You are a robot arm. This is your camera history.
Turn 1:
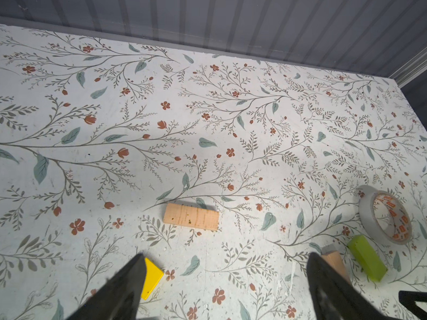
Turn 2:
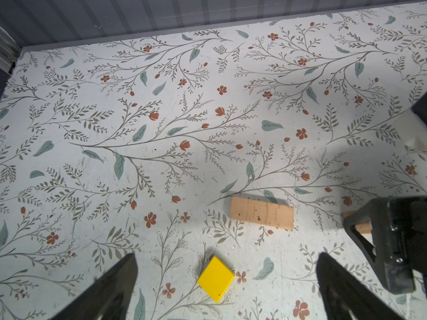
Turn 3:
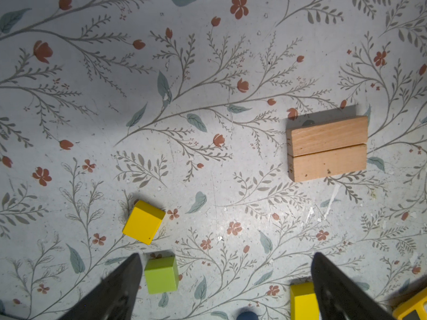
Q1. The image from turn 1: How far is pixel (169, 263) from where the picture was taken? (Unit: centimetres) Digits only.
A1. 24.2

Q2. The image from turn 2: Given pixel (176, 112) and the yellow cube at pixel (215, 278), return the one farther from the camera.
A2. pixel (176, 112)

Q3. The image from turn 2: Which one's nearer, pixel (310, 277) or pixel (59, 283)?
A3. pixel (310, 277)

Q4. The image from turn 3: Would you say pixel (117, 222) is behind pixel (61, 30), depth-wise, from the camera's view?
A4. Yes

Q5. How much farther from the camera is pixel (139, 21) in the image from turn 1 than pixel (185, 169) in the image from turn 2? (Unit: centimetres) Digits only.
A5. 13.2

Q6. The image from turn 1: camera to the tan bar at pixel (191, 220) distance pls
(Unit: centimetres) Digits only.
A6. 25.5

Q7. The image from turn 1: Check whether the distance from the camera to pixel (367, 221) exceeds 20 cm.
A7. Yes

